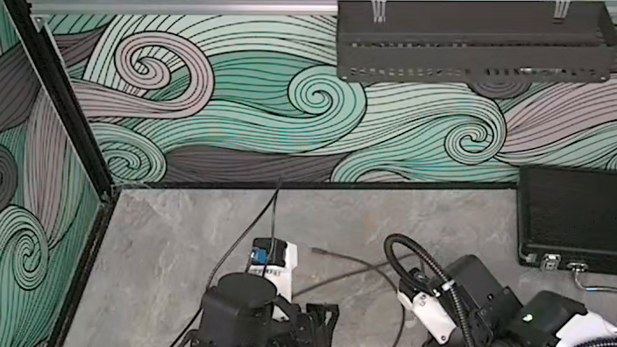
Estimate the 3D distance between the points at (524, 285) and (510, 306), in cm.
44.0
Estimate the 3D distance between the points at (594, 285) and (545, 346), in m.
0.555
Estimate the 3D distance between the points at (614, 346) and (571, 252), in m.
0.526
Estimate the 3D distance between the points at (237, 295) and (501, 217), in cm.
71.3
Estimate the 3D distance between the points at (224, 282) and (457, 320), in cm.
24.6
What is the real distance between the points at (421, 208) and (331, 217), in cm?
17.0
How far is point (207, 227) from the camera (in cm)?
118.0
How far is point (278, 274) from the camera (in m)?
0.704
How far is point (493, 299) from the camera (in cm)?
66.4
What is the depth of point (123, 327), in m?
1.038
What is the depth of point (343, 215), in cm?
119.4
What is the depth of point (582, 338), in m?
0.571
